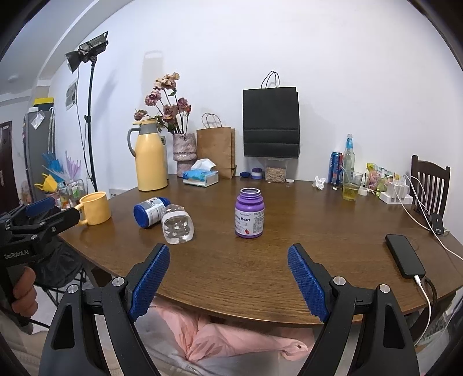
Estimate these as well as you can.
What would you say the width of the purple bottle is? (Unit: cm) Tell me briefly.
Looks like 6.2 cm.
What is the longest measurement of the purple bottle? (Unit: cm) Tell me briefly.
Around 10.8 cm long.
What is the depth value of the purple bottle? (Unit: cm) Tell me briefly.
It's roughly 35.4 cm from the lens.
